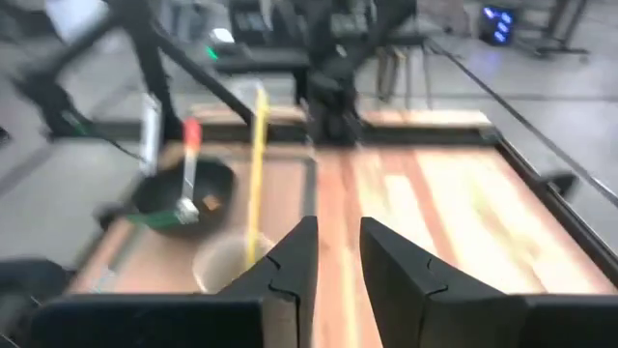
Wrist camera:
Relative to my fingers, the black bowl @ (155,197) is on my left.
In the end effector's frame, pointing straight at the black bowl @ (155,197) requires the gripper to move down.
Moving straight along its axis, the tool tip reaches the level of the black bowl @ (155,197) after 34.1 cm.
